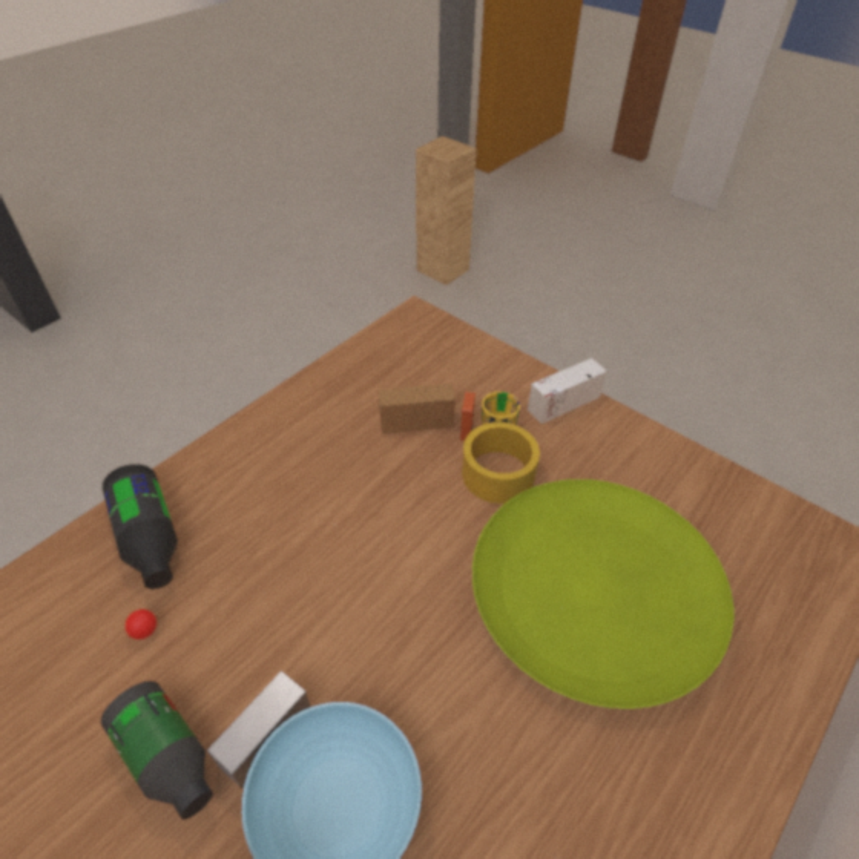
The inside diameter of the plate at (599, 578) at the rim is 274 millimeters.
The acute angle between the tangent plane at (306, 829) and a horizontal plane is 1 deg.
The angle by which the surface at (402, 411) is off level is 89 deg.
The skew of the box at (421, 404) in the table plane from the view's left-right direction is 8 deg.
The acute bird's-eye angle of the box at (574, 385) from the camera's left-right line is 31 deg.
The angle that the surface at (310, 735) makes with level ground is 48 deg.
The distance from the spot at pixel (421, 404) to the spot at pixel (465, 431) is 70 millimeters.
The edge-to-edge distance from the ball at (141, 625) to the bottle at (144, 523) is 22 millimeters.
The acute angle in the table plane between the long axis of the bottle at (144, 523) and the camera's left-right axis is 62 deg.
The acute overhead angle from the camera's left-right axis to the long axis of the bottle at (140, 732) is 46 deg.
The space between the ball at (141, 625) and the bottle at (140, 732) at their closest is 65 millimeters.
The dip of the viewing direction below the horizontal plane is 47 deg.
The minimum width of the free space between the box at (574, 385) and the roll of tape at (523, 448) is 65 millimeters.
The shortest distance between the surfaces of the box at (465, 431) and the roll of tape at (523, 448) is 18 millimeters.
